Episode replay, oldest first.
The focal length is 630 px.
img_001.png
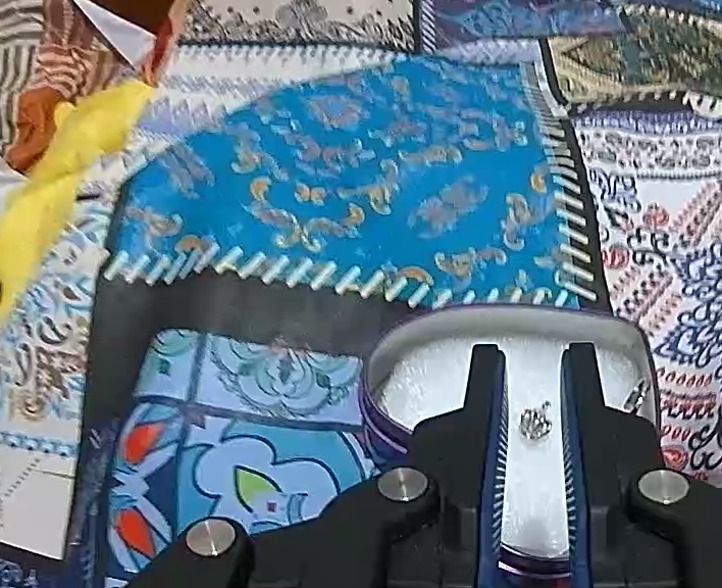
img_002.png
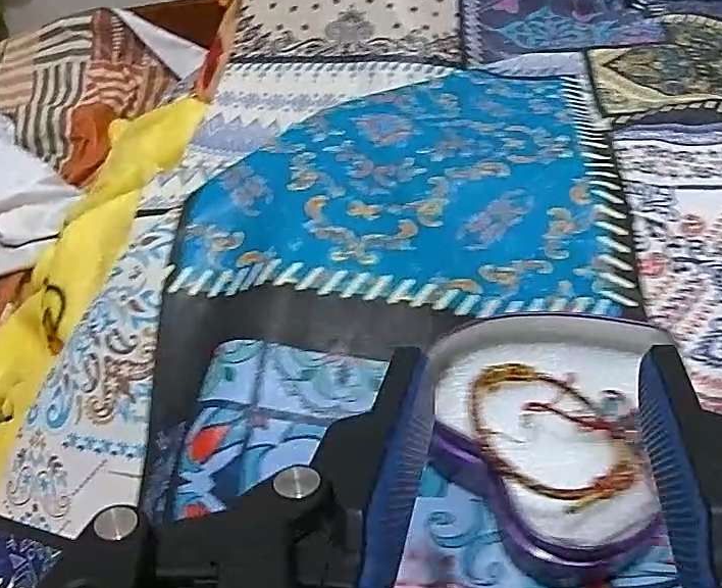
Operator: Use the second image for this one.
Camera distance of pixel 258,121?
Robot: 516 mm.
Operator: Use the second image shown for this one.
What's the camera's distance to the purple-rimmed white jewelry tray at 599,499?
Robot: 179 mm.
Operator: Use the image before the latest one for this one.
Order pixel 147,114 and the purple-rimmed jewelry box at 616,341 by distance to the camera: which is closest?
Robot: The purple-rimmed jewelry box at 616,341.
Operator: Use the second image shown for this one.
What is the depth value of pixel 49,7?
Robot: 1434 mm.
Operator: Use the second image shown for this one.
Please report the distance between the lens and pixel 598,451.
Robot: 197 mm.
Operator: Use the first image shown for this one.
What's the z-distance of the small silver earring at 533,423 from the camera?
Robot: 194 mm.
